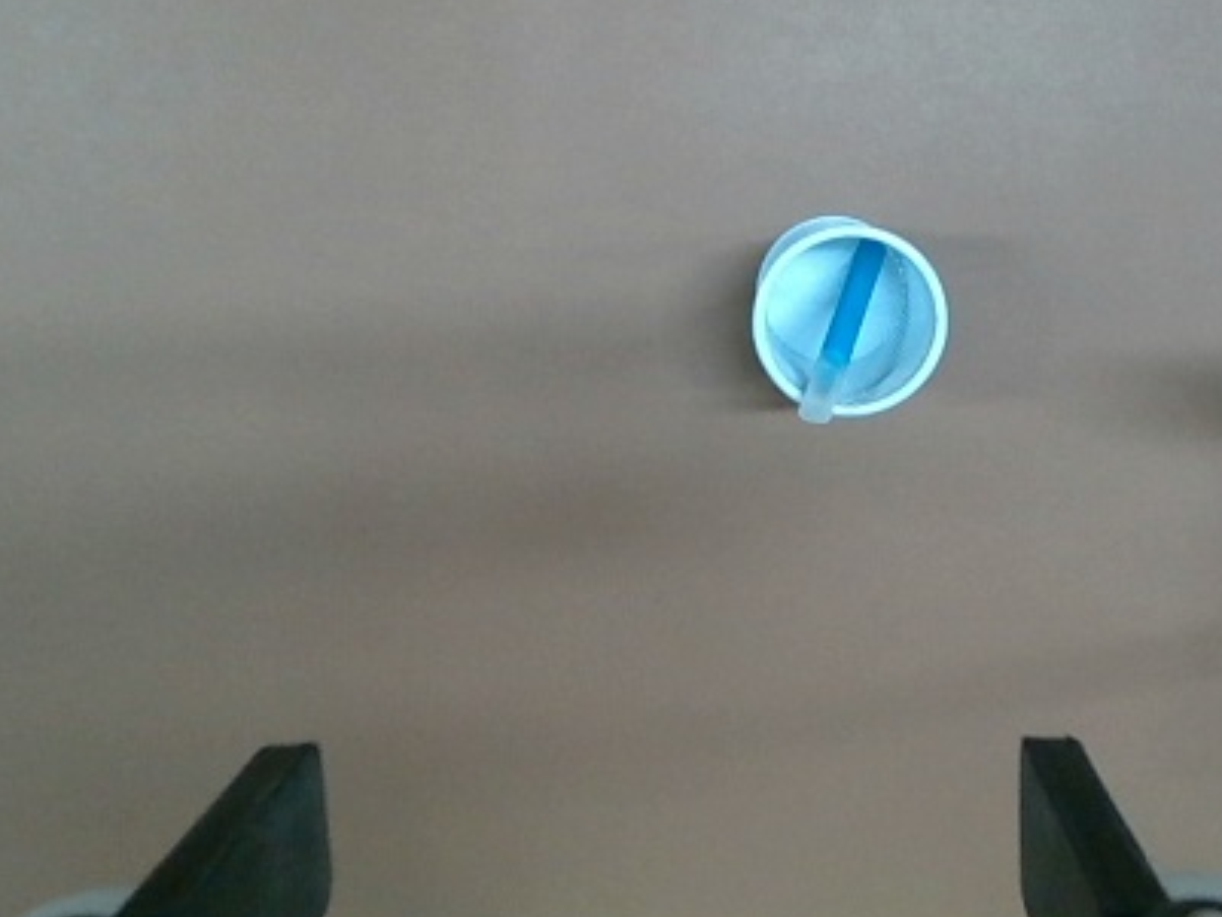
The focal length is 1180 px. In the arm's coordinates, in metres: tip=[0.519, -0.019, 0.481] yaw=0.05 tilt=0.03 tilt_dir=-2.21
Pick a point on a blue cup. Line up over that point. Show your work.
Blue cup: pixel (903, 361)
Spot straight below the gripper: (739, 316)
Error right in the picture ≈ 0.080 m
Error up in the picture ≈ -0.014 m
Picture right, in the arm's axes = (cos(yaw), sin(yaw)) = (cos(0.05), sin(0.05)) = (0.999, 0.050)
Picture up, in the arm's axes = (-sin(yaw), cos(yaw)) = (-0.050, 0.999)
Move = error right × picture right + error up × picture up = 0.080 × (0.999, 0.050) + (-0.014) × (-0.050, 0.999) = (0.081, -0.010) m
Goal = tip + move = (0.519, -0.019) + (0.081, -0.010) = (0.600, -0.029) m
Length of the move = √(0.081² + (-0.010)²) = 0.082 m
Lined up before the move (within 0.02 m)? 0.082 ≥ 0.02, so no
